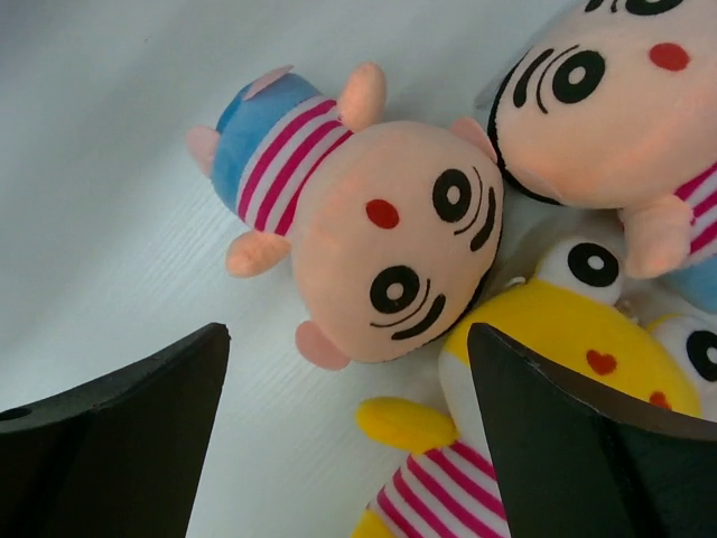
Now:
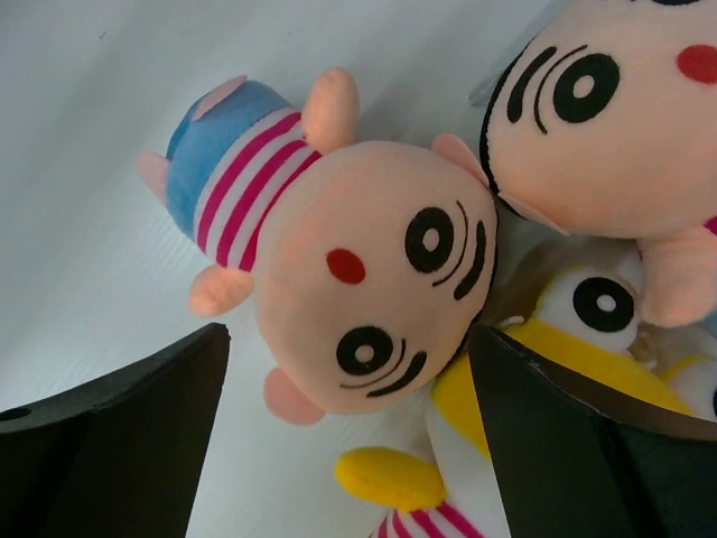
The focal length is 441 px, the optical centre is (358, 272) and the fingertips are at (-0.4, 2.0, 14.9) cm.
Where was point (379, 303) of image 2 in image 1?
[410, 245]
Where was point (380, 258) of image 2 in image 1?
[411, 206]
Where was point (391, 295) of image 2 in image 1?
[420, 239]
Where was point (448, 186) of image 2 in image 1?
[466, 155]
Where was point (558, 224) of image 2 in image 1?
[554, 191]
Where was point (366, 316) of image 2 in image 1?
[399, 256]
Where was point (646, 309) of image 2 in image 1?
[629, 265]
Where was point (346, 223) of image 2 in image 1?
[383, 178]
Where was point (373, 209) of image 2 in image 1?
[406, 167]
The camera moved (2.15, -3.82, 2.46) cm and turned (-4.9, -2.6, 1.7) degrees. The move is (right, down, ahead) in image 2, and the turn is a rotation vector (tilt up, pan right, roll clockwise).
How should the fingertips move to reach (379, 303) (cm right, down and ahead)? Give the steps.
Same point in image 1: (410, 245)
Lens distortion: small
With the camera's turn undone = (410, 245) rotated by (4.9, 2.6, -1.7) degrees = (430, 205)
Shift in y = 205 - 303 = -98 px
Pixels from centre = 205 - 272 = -67 px
Depth = (focal length * move down - pixels from centre * move ahead) / shift = (441 * (-3.82) - (-67) * 2.46) / (-98) = (-1684.62 - (-164.82)) / (-98) = -1519.8 / (-98) = 15.5 cm
Right of the camera = (x - centre x) * depth / focal length = (379 - 358) * 15.5 / 441 = 0.7 cm
Down from the camera = (y - centre y) * depth / focal length = (303 - 272) * 15.5 / 441 = 1.1 cm
Offset = (right, down, depth) - fingertips = (0.7, 1.1, 15.5) - (-0.4, 2.0, 14.9) = (1.1, -0.9, 0.6) cm
Would closing now pinch that exact spot? maybe
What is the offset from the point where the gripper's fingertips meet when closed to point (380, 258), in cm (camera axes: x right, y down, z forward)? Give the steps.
Same point in image 1: (411, 206)
Lens distortion: small
With the camera's turn undone = (411, 206) rotated by (4.9, 2.6, -1.7) degrees = (430, 164)
Shift in y = 164 - 258 = -94 px
Pixels from centre = 164 - 272 = -108 px
Depth = (focal length * move down - pixels from centre * move ahead) / shift = (441 * (-3.82) - (-108) * 2.46) / (-94) = (-1684.62 - (-265.68)) / (-94) = -1418.94 / (-94) = 15.1 cm
Right of the camera = (x - centre x) * depth / focal length = (380 - 358) * 15.1 / 441 = 0.8 cm
Down from the camera = (y - centre y) * depth / focal length = (258 - 272) * 15.1 / 441 = -0.5 cm
Offset = (right, down, depth) - fingertips = (0.8, -0.5, 15.1) - (-0.4, 2.0, 14.9) = (1.2, -2.5, 0.2) cm
Would closing now pinch that exact spot? no
